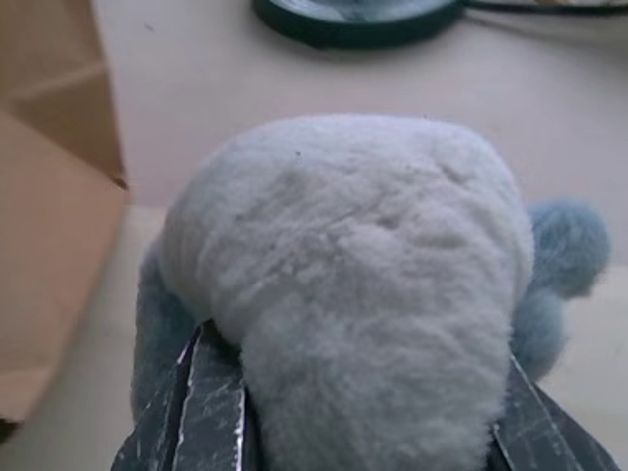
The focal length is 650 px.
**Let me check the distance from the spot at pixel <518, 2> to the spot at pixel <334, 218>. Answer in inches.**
They're about 12.4 in apart.

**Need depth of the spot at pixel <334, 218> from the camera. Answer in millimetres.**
Roughly 73 mm from the viewpoint.

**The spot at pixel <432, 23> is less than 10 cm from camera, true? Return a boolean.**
False

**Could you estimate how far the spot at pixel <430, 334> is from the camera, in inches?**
Around 2.5 in.

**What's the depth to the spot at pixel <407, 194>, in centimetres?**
The spot at pixel <407, 194> sits about 7.5 cm away.

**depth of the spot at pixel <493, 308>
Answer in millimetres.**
It's roughly 68 mm from the lens.

